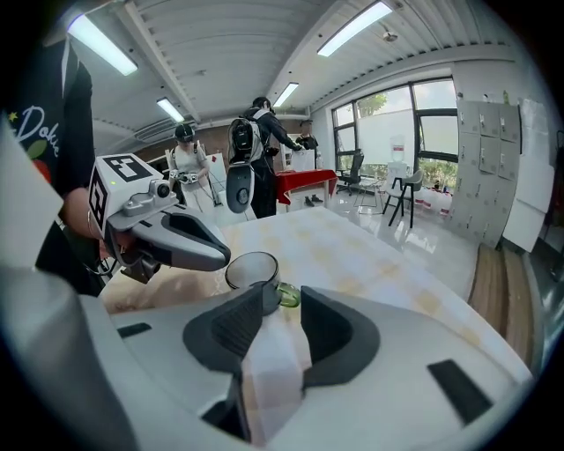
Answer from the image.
Operator: Is the spot at pixel (331, 176) more remote from the camera than the spot at pixel (390, 212)?
Robot: Nope.
Operator: Is the spot at pixel (399, 263) more remote from the camera than the spot at pixel (388, 284)?
Robot: Yep.
Operator: Is the spot at pixel (222, 242) more remote from the camera than the spot at pixel (327, 171)?
Robot: Nope.
Operator: How far off is the spot at pixel (239, 248) from whoever took this picture? Tell me briefly.
Robot: The spot at pixel (239, 248) sits about 25.6cm away.
Operator: Please determine how far apart the spot at pixel (390, 212) and the spot at pixel (222, 242) are. Tell me briefly.
Robot: Close to 271.2cm.
